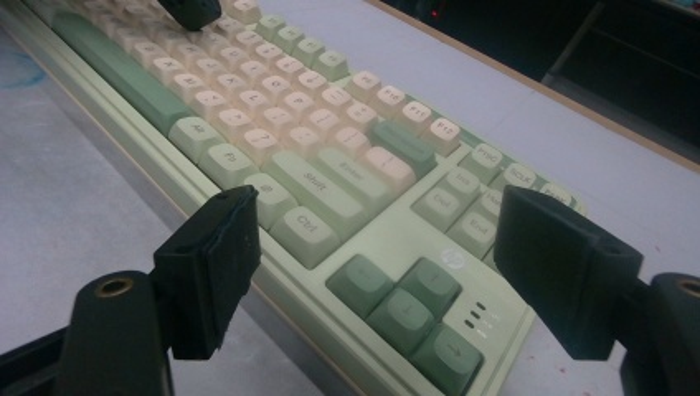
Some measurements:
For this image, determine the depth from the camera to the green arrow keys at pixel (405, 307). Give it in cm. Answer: 12cm.
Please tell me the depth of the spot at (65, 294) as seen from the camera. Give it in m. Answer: 0.12m.
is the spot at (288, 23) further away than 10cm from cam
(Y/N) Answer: Y.
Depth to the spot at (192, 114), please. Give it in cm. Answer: 17cm.
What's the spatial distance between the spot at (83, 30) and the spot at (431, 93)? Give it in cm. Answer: 25cm.
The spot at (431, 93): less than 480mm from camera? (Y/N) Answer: Y.
